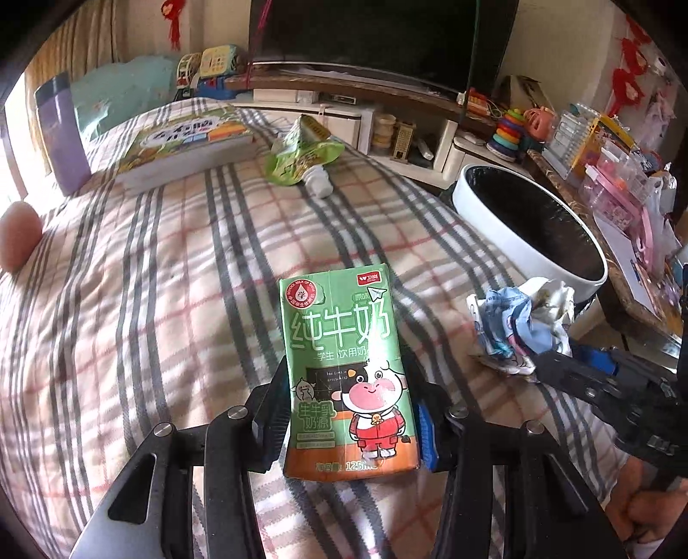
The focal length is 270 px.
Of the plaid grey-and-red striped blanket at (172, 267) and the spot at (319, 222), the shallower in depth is the plaid grey-and-red striped blanket at (172, 267).
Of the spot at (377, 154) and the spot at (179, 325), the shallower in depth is the spot at (179, 325).
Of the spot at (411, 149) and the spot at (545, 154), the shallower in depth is the spot at (545, 154).
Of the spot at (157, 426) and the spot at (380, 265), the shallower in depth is the spot at (157, 426).
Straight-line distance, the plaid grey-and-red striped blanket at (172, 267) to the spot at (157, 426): 123 mm.
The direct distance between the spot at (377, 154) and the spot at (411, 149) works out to 191 mm.
